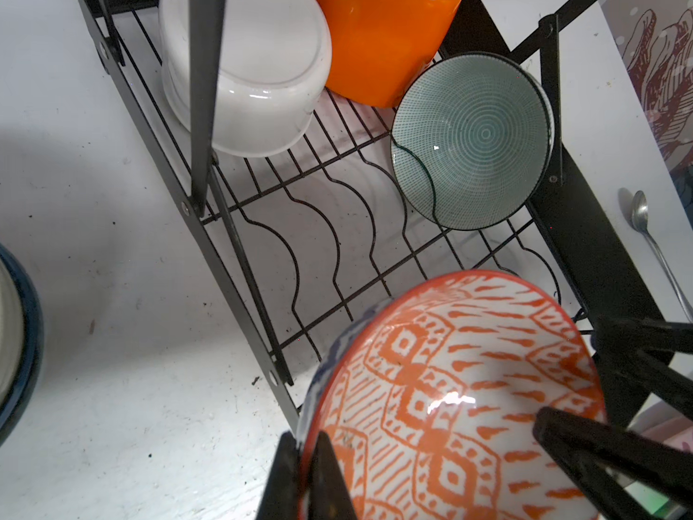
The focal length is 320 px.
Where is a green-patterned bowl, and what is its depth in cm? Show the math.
Pixel: (474, 120)
Edges: (400, 105), (541, 176)
Size in pixels = √((541 − 400)² + (176 − 105)²) = 158 px
Physical size ≈ 10.8 cm
Depth = focal length × physical size / size in pixels = 320 × 10.8 / 158 = 21.9 cm
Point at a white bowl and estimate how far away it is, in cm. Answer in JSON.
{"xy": [277, 45], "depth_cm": 18.4}
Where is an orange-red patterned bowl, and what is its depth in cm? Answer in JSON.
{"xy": [424, 402], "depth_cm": 14.4}
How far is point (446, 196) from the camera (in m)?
0.26
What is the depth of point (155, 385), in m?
0.20
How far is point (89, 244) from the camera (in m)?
0.20
